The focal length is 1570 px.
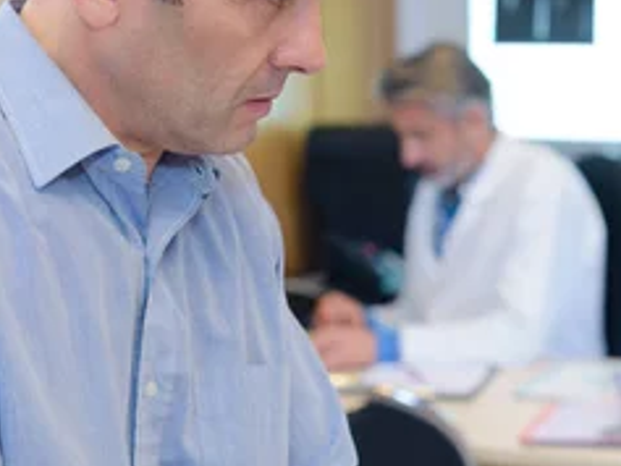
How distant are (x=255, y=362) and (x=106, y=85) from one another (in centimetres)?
29

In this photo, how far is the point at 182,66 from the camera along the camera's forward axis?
51.0 inches

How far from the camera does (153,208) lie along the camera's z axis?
54.1 inches

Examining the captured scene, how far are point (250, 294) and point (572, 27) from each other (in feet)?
12.5

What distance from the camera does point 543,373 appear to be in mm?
3172

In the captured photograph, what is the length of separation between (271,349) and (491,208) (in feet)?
7.60

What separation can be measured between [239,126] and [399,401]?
153 centimetres

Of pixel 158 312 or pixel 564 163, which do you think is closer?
pixel 158 312

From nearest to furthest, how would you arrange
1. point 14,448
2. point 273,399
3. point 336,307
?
point 14,448, point 273,399, point 336,307

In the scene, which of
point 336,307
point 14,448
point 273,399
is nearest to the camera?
point 14,448

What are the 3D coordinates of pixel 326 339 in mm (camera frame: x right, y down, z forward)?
(33, 218, 3228)

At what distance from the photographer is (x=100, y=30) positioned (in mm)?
1302

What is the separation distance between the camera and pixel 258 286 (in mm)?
1491

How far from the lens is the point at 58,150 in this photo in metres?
1.27

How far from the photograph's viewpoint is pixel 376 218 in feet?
14.7

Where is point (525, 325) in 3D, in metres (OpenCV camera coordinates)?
(0.48, 0.21, 3.49)

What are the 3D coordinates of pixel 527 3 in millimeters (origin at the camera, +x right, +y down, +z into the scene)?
(718, -757, 5169)

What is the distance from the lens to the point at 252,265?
1.49 metres

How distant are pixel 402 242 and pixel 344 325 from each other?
95 cm

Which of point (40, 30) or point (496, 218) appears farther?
point (496, 218)

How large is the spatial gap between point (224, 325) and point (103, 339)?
0.55 feet

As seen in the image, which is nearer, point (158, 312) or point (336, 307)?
point (158, 312)

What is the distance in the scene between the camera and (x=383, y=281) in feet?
14.3
